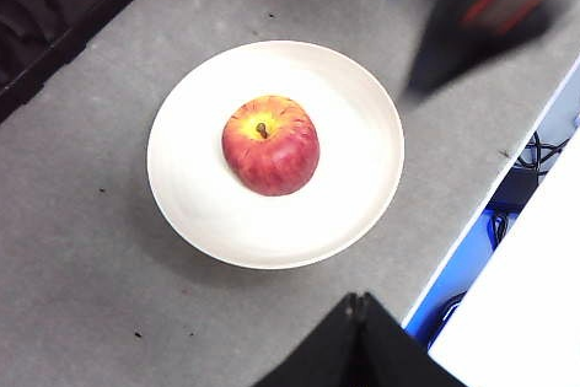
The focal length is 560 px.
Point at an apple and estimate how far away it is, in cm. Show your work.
Pixel: (268, 141)
Endpoints: (249, 101), (294, 190)
Apparent span = √((294 - 249)² + (190 - 101)²) = 100 px
Physical span ≈ 7.3 cm
Depth = focal length · physical span / apparent span = 560 · 7.3 / 100 = 40.9 cm
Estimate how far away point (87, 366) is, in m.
0.40
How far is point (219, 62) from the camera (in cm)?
46.5
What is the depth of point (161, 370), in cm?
39.6
